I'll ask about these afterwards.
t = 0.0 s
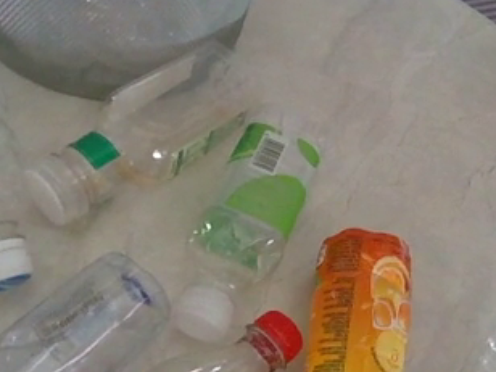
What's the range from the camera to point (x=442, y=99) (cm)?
~55.5 cm
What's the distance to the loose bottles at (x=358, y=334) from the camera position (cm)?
~34.2 cm
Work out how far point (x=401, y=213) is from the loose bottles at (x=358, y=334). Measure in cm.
~15.2 cm
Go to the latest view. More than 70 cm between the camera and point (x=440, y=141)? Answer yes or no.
no
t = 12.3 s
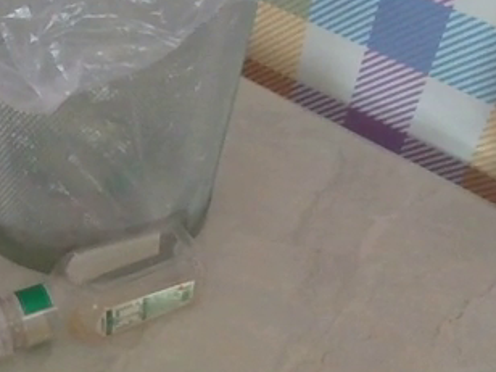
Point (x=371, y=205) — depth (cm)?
~66.1 cm
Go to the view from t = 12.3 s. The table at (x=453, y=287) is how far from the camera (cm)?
~58.1 cm
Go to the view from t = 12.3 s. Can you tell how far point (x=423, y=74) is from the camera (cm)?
~75.8 cm
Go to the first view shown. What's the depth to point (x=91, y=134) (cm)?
~39.7 cm
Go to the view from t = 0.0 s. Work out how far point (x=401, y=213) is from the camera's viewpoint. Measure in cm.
~47.0 cm
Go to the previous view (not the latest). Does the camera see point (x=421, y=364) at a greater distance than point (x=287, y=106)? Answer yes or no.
no
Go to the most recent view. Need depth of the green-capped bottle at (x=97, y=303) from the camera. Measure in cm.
~46.7 cm
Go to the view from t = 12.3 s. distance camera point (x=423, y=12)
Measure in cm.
~72.4 cm
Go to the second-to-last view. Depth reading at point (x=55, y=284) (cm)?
~38.6 cm
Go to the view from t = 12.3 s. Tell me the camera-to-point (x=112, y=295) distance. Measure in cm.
~47.7 cm
